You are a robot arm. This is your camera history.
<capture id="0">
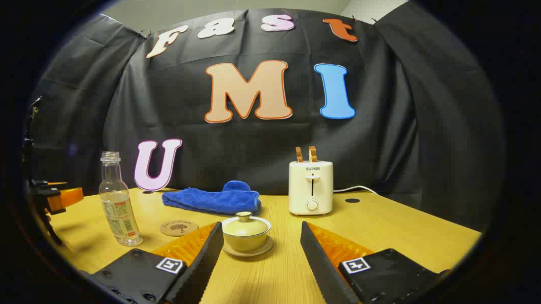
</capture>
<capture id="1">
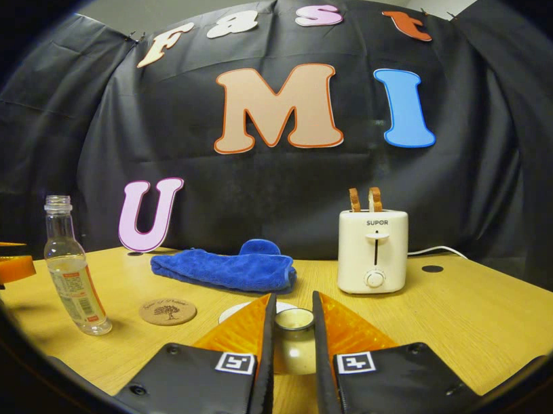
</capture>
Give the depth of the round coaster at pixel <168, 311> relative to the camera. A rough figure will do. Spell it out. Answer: Twenty-eight centimetres.
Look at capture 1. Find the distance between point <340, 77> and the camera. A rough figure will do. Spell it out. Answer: Fifty-two centimetres.
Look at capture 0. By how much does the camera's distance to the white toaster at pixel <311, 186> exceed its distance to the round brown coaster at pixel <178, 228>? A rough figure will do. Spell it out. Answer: Twelve centimetres.
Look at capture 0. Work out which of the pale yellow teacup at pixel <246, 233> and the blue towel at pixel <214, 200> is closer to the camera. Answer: The pale yellow teacup.
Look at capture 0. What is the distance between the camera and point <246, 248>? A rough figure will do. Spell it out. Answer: Twenty-two centimetres.
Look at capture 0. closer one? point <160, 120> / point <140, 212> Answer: Point <140, 212>.
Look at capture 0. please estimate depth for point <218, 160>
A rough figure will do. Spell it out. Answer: Seventy-one centimetres.
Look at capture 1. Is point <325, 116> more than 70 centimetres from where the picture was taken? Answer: Nope.
